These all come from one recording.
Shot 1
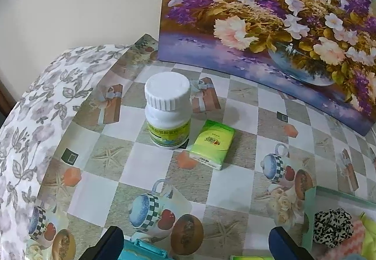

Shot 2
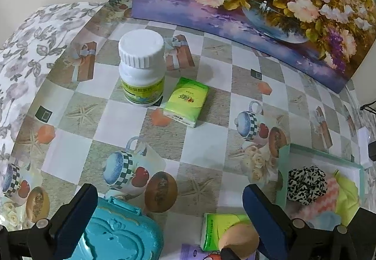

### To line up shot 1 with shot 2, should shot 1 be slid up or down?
up

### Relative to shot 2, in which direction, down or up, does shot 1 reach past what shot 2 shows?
up

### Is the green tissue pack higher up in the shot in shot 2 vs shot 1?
yes

